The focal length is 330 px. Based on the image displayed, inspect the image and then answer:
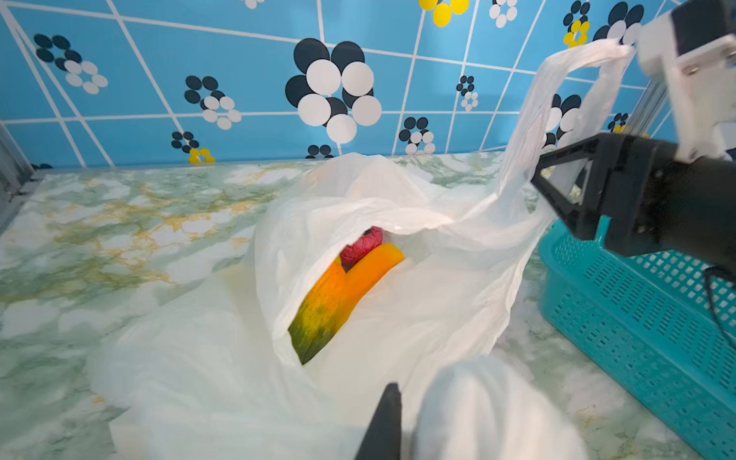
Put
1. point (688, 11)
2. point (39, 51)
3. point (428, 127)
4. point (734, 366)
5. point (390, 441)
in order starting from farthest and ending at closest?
1. point (428, 127)
2. point (39, 51)
3. point (734, 366)
4. point (688, 11)
5. point (390, 441)

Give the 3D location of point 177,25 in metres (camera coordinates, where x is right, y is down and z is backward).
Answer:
(-0.253, -0.261, -0.476)

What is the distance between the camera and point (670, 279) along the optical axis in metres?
0.416

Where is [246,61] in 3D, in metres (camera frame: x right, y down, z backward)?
(-0.179, -0.240, -0.516)

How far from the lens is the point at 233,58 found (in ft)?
1.683

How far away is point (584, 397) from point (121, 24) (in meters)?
0.707

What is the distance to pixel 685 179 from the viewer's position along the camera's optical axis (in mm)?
156

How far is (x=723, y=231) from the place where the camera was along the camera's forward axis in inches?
5.58

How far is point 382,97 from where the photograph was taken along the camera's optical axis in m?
0.586

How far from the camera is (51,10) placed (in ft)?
1.480

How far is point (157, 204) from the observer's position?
0.507m

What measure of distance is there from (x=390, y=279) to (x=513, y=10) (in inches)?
19.39

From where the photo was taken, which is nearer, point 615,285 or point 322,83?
point 615,285

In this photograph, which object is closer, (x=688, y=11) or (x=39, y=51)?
(x=688, y=11)

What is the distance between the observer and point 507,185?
0.258 meters

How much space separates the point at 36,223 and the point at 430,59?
1.924ft

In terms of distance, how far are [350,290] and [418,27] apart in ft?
1.370

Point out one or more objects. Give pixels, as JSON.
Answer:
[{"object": "pinkish-red fruit", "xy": [362, 243]}]
